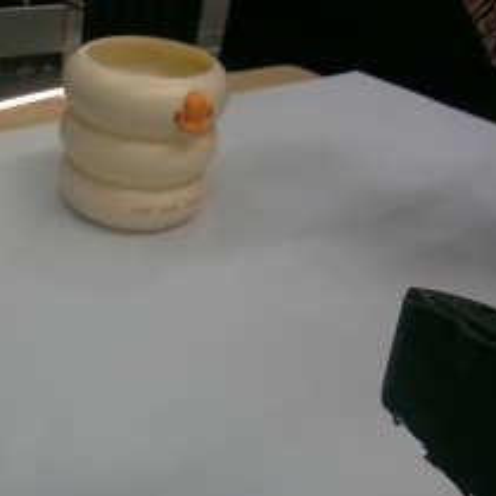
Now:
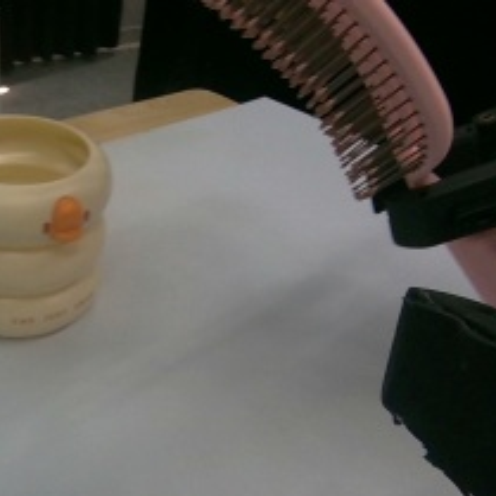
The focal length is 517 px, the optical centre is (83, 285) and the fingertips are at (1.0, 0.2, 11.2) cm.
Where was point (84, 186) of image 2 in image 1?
[209, 85]
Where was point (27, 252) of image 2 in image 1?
[154, 144]
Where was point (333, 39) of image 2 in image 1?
out of view
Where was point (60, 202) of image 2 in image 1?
[190, 95]
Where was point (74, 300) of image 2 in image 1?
[186, 199]
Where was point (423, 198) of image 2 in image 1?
out of view
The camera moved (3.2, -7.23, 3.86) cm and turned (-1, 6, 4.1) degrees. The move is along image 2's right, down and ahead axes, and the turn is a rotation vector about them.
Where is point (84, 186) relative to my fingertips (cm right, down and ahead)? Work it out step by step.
In image 1: (209, 85)
Lens distortion: small
Without the rotation = (209, 85) rotated by (1, -6, -4.1) degrees = (139, 72)
Disparity in y = 72 - 186 = -114 px
Pixels from centre = 72 - 285 = -213 px
Depth = (focal length · move down - pixels from centre · move ahead) / disparity = (517 · (-7.23) - (-213) · 3.86) / (-114) = (-3737.91 - (-822.18)) / (-114) = -2915.73 / (-114) = 25.6 cm
Right of the camera = (x - centre x) · depth / focal length = (84 - 83) · 25.6 / 517 = 0.0 cm
Down from the camera = (y - centre y) · depth / focal length = (186 - 285) · 25.6 / 517 = -4.9 cm
Offset = (right, down, depth) - fingertips = (0.0, -4.9, 25.6) - (1.0, 0.2, 11.2) = (-1.0, -5.1, 14.4) cm
Between the fingers? no
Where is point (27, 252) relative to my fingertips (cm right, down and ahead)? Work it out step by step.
In image 1: (154, 144)
Lens distortion: small
Without the rotation = (154, 144) rotated by (1, -6, -4.1) degrees = (89, 133)
Disparity in y = 133 - 252 = -119 px
Pixels from centre = 133 - 285 = -152 px
Depth = (focal length · move down - pixels from centre · move ahead) / disparity = (517 · (-7.23) - (-152) · 3.86) / (-119) = (-3737.91 - (-586.72)) / (-119) = -3151.19 / (-119) = 26.5 cm
Right of the camera = (x - centre x) · depth / focal length = (27 - 83) · 26.5 / 517 = -2.9 cm
Down from the camera = (y - centre y) · depth / focal length = (252 - 285) · 26.5 / 517 = -1.7 cm
Offset = (right, down, depth) - fingertips = (-2.9, -1.7, 26.5) - (1.0, 0.2, 11.2) = (-3.9, -1.9, 15.3) cm
Between the fingers? no
